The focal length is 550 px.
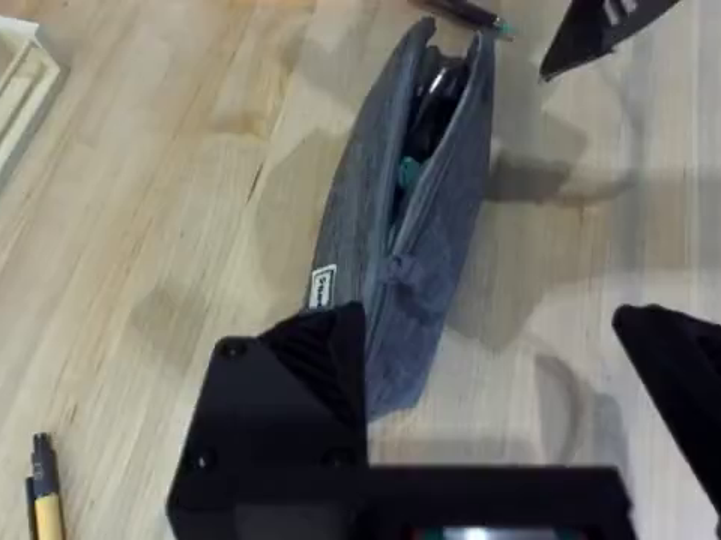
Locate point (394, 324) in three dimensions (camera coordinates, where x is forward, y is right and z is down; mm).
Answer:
(246, 15, 25)

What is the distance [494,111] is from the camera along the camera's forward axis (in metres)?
0.378

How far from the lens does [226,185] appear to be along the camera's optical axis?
14.26 inches

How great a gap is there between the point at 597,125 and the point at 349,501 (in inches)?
13.89

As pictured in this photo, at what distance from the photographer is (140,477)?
0.293 metres

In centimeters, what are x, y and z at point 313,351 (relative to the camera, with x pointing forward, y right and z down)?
(13.8, -1.2, 2.1)

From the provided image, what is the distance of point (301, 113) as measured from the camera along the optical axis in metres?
0.382

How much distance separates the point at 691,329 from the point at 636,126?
0.269m

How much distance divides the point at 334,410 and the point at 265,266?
23.2 cm

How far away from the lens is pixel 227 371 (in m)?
0.127

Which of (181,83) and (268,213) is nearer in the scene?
(268,213)

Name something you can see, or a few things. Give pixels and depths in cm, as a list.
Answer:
- bag (410, 225): 24.5 cm
- yellow pen (42, 503): 28.1 cm

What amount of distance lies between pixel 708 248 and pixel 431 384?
0.193m

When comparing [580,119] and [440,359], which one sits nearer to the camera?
[440,359]

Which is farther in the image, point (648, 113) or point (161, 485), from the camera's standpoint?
point (648, 113)

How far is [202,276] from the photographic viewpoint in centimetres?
33.8

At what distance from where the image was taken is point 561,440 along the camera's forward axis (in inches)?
11.57

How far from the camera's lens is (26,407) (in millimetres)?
310
